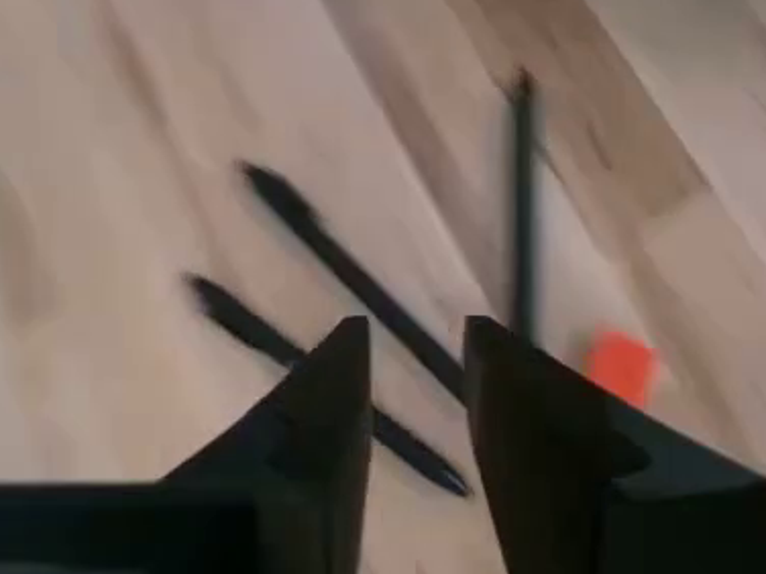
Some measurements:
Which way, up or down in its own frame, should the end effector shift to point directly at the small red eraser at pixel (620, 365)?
The gripper should go down.
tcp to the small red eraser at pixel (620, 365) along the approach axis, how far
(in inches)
It's 3.9 in.
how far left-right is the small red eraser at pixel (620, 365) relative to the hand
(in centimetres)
7.7 cm right, roughly.
